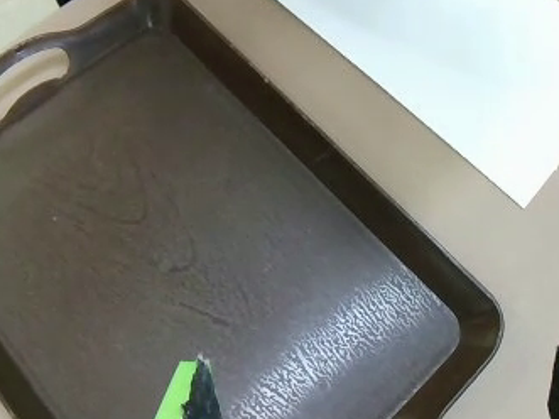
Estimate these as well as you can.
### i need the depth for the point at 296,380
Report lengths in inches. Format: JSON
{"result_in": 15.4}

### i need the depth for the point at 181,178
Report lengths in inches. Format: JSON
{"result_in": 17.4}

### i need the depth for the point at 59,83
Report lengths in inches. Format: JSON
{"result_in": 18.4}

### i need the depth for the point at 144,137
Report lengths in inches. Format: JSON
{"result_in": 17.8}

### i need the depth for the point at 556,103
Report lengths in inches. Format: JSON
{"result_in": 19.3}

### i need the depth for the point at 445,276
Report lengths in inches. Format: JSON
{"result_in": 16.1}

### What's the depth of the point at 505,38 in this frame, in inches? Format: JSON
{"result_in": 20.2}

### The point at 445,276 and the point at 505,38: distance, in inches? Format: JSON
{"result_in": 9.7}

